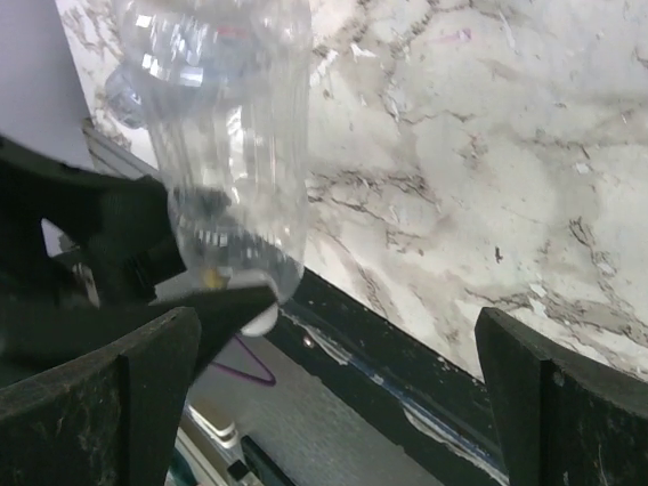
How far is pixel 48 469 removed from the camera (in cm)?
7.9

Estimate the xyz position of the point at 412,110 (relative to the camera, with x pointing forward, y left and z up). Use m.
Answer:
(0.253, -0.046, 0.068)

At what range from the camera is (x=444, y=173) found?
10.02 inches

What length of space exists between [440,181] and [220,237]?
4.67 inches

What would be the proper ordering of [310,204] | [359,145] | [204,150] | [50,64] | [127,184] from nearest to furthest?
[204,150] → [127,184] → [359,145] → [310,204] → [50,64]

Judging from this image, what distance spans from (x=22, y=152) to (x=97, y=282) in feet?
0.24

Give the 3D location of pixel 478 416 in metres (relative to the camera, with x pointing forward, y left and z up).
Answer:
(0.312, -0.101, -0.113)

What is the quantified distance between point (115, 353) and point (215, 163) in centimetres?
9.7

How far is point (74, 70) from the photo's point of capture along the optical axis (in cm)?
66.5

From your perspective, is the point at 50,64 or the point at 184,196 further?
the point at 50,64

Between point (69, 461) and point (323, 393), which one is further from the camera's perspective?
point (323, 393)

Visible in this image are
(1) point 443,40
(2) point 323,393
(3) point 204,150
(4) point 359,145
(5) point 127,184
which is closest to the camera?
(3) point 204,150

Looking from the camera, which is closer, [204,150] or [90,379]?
[90,379]

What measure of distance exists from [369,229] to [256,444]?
1.675ft

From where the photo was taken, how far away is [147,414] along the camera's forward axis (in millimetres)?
115

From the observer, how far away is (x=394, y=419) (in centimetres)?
38.9

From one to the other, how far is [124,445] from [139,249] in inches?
7.21

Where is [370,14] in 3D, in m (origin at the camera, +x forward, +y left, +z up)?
(0.249, -0.024, 0.115)

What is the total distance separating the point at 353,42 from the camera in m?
0.27

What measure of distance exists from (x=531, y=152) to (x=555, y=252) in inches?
1.90

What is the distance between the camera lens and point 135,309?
20.3 cm

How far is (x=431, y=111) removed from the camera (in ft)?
0.80

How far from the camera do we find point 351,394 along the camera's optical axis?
0.43 m
